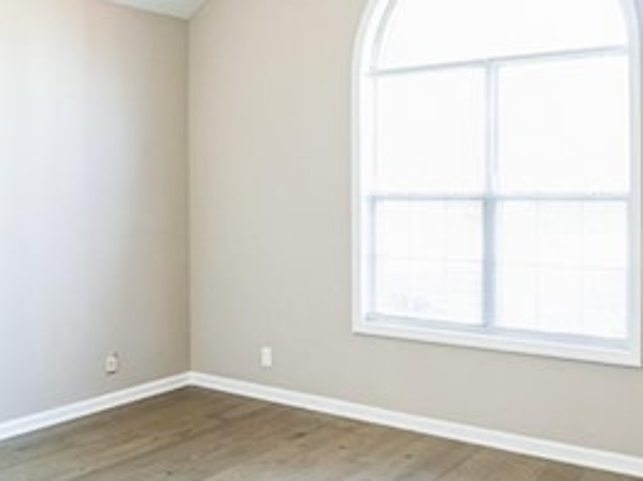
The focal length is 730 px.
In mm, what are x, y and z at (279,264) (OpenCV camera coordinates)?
(-246, 144, 4872)

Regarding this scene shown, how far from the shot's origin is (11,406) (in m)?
4.54

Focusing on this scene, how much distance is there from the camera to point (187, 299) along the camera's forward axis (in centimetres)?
543

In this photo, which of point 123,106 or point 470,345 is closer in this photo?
point 470,345

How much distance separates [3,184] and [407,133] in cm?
236

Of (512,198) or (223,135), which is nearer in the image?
(512,198)

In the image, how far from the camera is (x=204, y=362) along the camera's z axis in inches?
213

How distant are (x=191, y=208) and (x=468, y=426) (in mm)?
2517

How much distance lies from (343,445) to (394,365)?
55cm

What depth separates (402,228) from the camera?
438cm

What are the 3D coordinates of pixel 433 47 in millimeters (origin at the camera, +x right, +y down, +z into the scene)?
(673, -1145, 4156)

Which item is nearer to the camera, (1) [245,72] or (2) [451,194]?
(2) [451,194]

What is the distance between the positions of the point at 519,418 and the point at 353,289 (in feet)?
4.08

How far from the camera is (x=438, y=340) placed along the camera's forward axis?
13.6 ft

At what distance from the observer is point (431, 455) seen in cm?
389

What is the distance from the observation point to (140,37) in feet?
16.5

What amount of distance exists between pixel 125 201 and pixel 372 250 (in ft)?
5.70

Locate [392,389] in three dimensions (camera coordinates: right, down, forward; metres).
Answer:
(0.44, 0.86, 4.37)

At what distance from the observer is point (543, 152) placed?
3755 mm

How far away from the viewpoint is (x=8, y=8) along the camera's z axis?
172 inches

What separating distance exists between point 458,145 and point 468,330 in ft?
3.46
